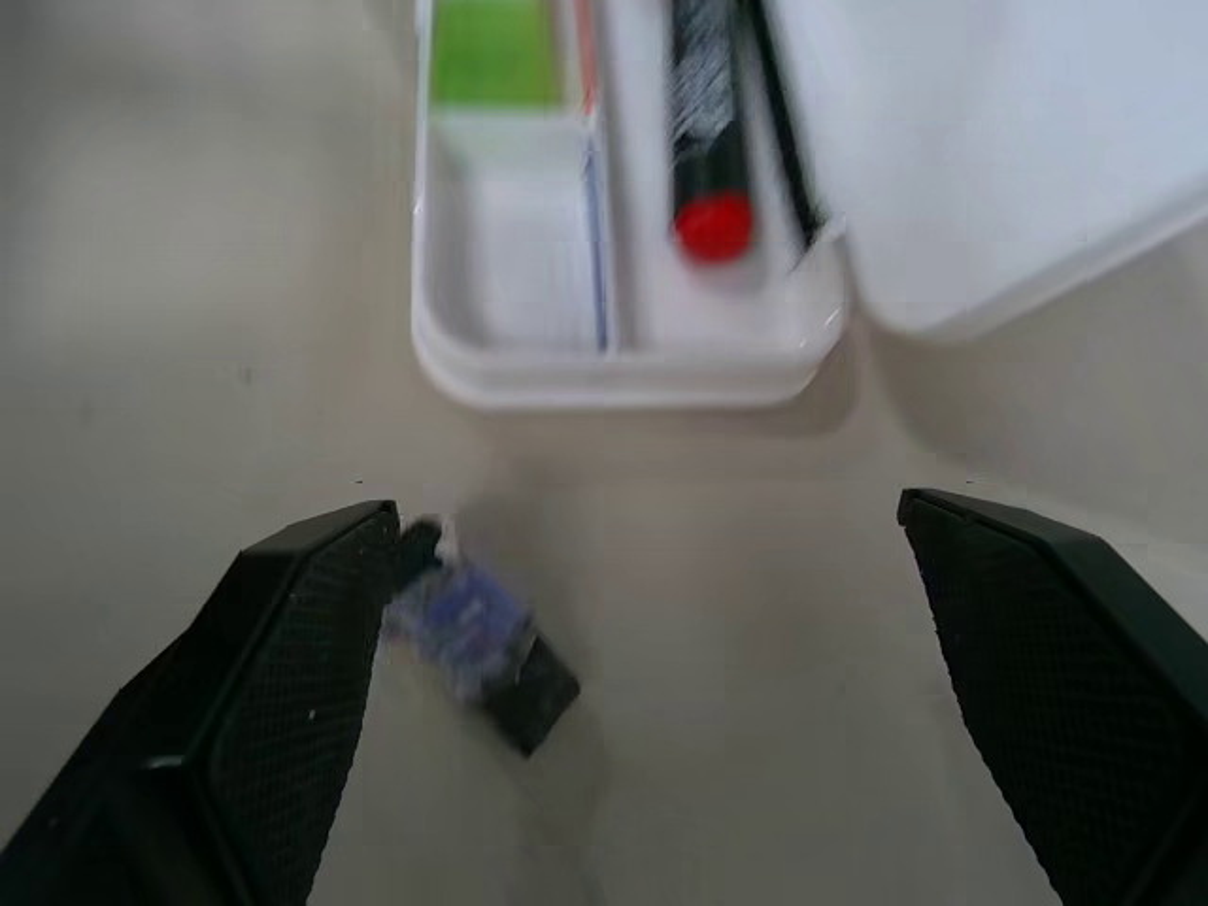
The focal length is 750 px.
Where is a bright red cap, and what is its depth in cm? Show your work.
Position in the image: (714, 227)
Opposite edges: (680, 239), (751, 221)
Apparent size = √((751 − 680)² + (239 − 221)²) = 73 px
Physical size ≈ 1.3 cm
Distance = focal length × physical size / apparent size = 750 × 1.3 / 73 = 13.4 cm
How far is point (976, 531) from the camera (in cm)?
8.3
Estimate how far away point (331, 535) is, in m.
0.080
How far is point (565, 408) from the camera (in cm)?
13.0
